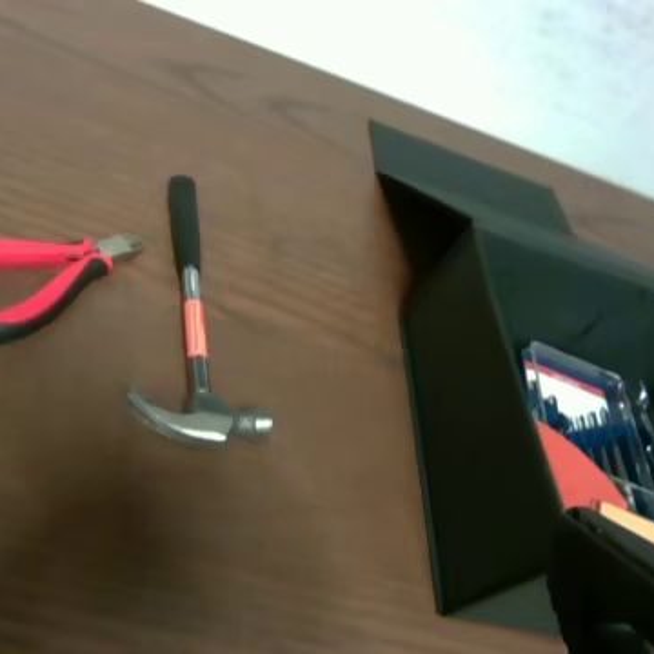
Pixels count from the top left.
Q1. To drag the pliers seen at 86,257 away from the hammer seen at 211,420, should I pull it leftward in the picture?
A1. Yes.

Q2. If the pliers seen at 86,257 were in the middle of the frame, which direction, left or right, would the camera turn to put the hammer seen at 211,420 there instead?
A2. Right.

